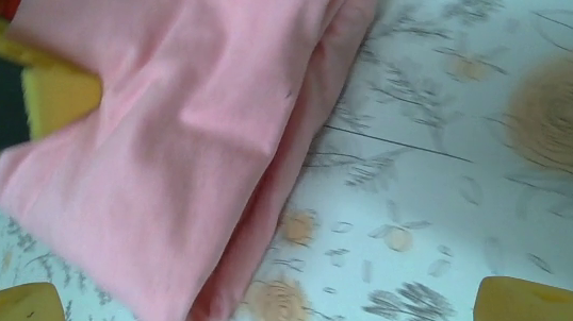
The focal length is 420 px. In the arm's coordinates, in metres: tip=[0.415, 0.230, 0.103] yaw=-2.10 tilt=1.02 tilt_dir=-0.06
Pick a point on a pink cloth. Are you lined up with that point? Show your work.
Pink cloth: pixel (219, 19)
Going straight down, the gripper lands at: (405, 310)
Gap right in the image ≈ -0.042 m
Gap up in the image ≈ 0.120 m
Image right, in the arm's axes = (cos(yaw), sin(yaw)) = (cos(-2.10), sin(-2.10)) = (-0.505, -0.863)
Image up, in the arm's axes = (-sin(yaw), cos(yaw)) = (0.863, -0.505)
Move = gap right * image right + gap up * image up = -0.042 * (-0.505, -0.863) + 0.120 * (0.863, -0.505) = (0.125, -0.024) m
Target = tip + move = (0.415, 0.230) + (0.125, -0.024) = (0.540, 0.206) m
Distance to move = sqrt(0.125^2 + (-0.024)^2) = 0.127 m
Lined up (within 0.02 m)? 0.127 >= 0.02, so no
